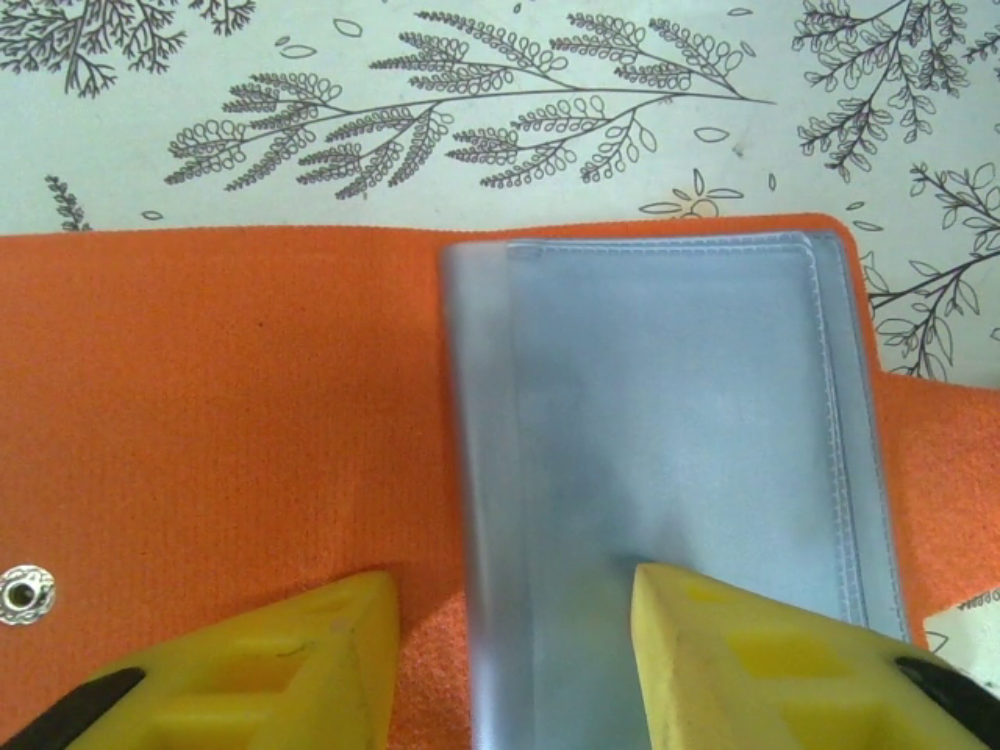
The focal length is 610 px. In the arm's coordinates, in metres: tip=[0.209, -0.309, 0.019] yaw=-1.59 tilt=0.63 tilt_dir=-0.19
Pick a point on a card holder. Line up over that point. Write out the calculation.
Card holder: at (235, 422)
Going straight down, the gripper lands at: (517, 598)
Gap right in the image ≈ -0.044 m
Gap up in the image ≈ 0.027 m
Image right, in the arm's axes = (cos(yaw), sin(yaw)) = (cos(-1.59), sin(-1.59)) = (-0.019, -1.000)
Image up, in the arm's axes = (-sin(yaw), cos(yaw)) = (1.000, -0.019)
Move = gap right × image right + gap up × image up = -0.044 × (-0.019, -1.000) + 0.027 × (1.000, -0.019) = (0.028, 0.043) m
Target = tip + move = (0.209, -0.309) + (0.028, 0.043) = (0.237, -0.266) m
Distance to move = √(0.028² + 0.043²) = 0.051 m
Lined up already (within 0.02 m)? 0.051 ≥ 0.02, so no
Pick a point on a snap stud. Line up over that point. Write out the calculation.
Snap stud: at (24, 592)
Going straight down, the gripper lands at: (517, 598)
Gap right in the image ≈ -0.074 m
Gap up in the image ≈ 0.002 m
Image right, in the arm's axes = (cos(yaw), sin(yaw)) = (cos(-1.59), sin(-1.59)) = (-0.019, -1.000)
Image up, in the arm's axes = (-sin(yaw), cos(yaw)) = (1.000, -0.019)
Move = gap right × image right + gap up × image up = -0.074 × (-0.019, -1.000) + 0.002 × (1.000, -0.019) = (0.003, 0.074) m
Target = tip + move = (0.209, -0.309) + (0.003, 0.074) = (0.212, -0.235) m
Distance to move = √(0.003² + 0.074²) = 0.074 m
Lined up already (within 0.02 m)? 0.074 ≥ 0.02, so no
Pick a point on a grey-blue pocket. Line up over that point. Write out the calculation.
Grey-blue pocket: at (672, 407)
Going straight down, the gripper lands at: (517, 598)
Gap right in the image ≈ 0.025 m
Gap up in the image ≈ 0.029 m
Image right, in the arm's axes = (cos(yaw), sin(yaw)) = (cos(-1.59), sin(-1.59)) = (-0.019, -1.000)
Image up, in the arm's axes = (-sin(yaw), cos(yaw)) = (1.000, -0.019)
Move = gap right × image right + gap up × image up = 0.025 × (-0.019, -1.000) + 0.029 × (1.000, -0.019) = (0.029, -0.026) m
Target = tip + move = (0.209, -0.309) + (0.029, -0.026) = (0.238, -0.335) m
Distance to move = √(0.029² + (-0.026)²) = 0.039 m
Lined up already (within 0.02 m)? 0.039 ≥ 0.02, so no
